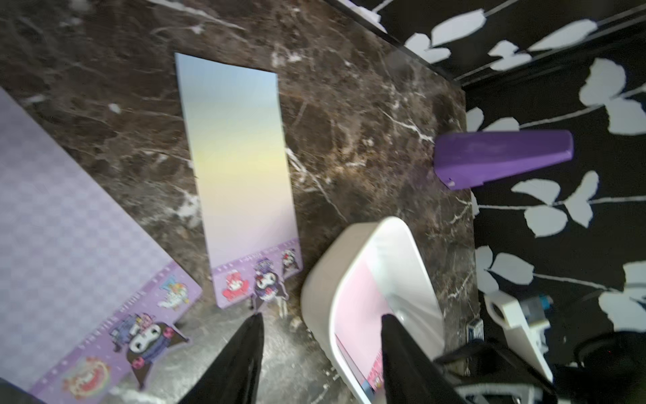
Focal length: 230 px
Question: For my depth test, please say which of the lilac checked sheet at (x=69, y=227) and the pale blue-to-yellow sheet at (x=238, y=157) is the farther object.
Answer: The pale blue-to-yellow sheet

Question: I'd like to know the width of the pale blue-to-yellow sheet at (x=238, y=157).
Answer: 9.3 cm

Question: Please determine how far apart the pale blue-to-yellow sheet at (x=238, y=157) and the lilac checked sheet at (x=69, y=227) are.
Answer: 12.4 cm

